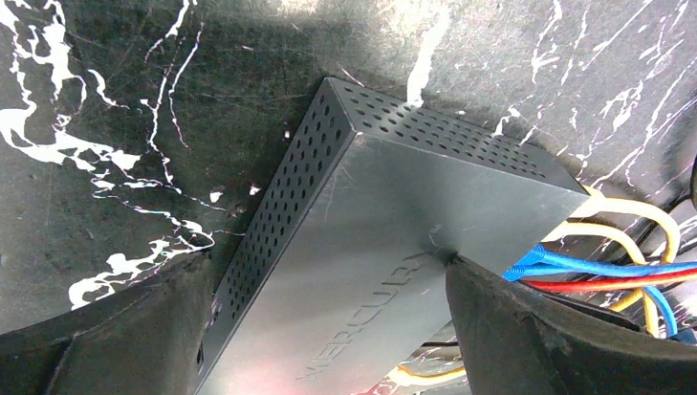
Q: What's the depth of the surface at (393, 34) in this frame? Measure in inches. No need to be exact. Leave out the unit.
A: 4
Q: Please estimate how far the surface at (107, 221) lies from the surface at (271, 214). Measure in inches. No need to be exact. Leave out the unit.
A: 2
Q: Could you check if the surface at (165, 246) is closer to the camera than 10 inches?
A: yep
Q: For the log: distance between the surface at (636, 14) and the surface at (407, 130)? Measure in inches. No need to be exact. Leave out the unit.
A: 3
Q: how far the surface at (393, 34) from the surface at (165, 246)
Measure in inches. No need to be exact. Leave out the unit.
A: 4
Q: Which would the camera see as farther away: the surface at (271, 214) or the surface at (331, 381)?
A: surface at (331, 381)
